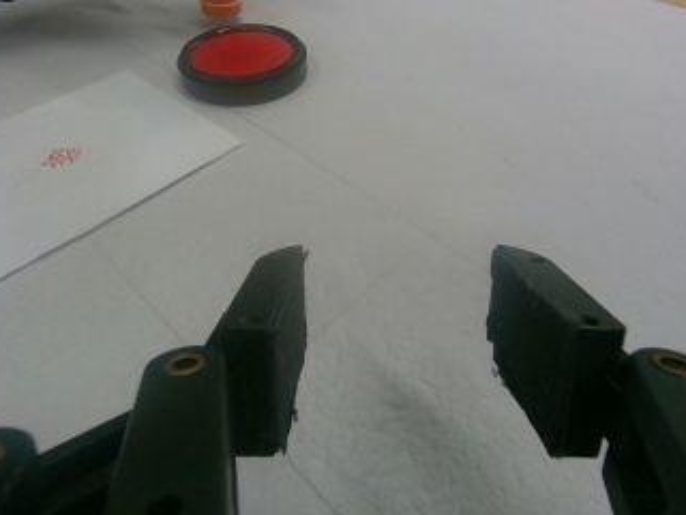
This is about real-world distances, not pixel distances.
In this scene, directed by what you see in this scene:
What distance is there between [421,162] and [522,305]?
5.32 inches

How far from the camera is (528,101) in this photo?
0.783ft

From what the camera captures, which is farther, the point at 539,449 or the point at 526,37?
the point at 526,37

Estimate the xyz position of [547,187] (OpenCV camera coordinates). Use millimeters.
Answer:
(87, -30, 194)

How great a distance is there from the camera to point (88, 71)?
0.267m

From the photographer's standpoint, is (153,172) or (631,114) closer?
(153,172)

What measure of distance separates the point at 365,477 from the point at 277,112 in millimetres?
177

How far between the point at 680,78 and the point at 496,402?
0.769ft

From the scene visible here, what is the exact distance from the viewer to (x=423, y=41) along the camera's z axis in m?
0.286

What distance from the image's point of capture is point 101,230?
183 mm

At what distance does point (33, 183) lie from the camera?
203 millimetres

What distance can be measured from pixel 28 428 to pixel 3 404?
0.013 m

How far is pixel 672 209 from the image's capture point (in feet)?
0.605

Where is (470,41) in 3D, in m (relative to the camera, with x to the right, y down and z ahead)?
(0.079, -0.133, 0.285)

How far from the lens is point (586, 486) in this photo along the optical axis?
0.388 ft

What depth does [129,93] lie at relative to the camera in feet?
0.820

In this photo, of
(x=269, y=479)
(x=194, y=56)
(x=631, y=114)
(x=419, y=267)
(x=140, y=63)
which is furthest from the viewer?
(x=140, y=63)
